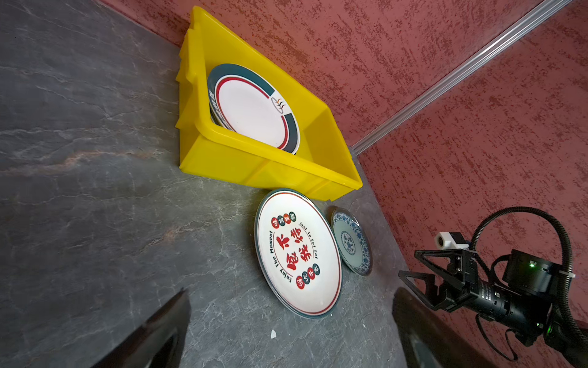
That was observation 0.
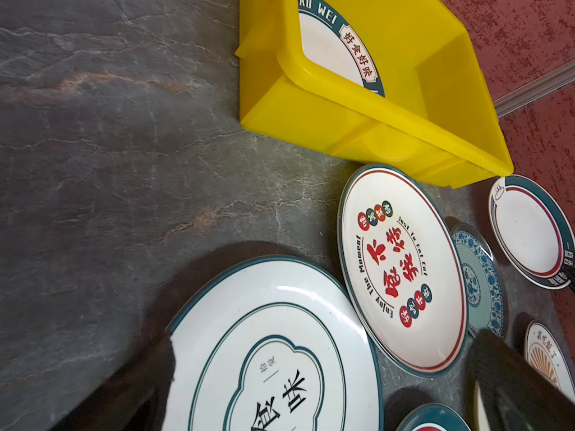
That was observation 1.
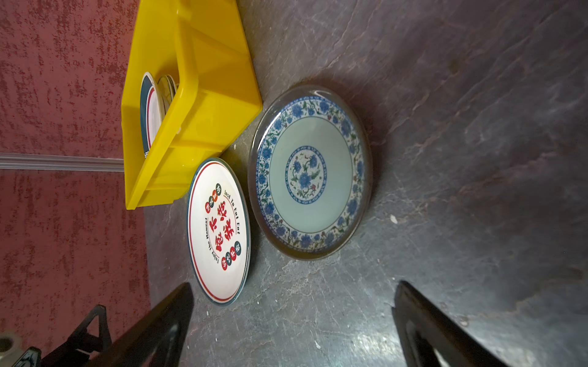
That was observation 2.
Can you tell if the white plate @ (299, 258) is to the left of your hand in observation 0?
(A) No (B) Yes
(A)
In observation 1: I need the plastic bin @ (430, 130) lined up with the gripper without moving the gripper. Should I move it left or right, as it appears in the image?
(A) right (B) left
(B)
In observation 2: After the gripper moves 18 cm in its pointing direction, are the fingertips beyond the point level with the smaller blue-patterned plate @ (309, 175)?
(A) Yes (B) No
(A)
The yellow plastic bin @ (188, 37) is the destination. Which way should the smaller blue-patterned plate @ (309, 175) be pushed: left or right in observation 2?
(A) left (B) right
(A)
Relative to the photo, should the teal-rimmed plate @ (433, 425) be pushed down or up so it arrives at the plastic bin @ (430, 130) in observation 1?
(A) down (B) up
(B)
